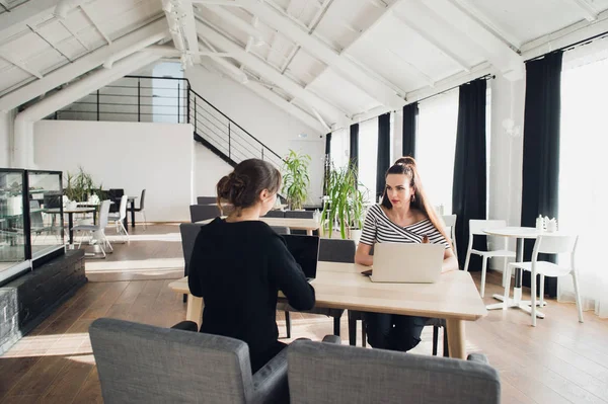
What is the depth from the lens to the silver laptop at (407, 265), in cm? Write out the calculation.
Edge pixels: (373, 261), (443, 263)
True size across the line of sight ≈ 29.3 cm
Size in pixels = √((443 − 373)² + (263 − 261)²) = 70 px
Focal length ≈ 440 px
Depth = focal length × true size / size in pixels = 440 × 29.3 / 70 = 184.2 cm
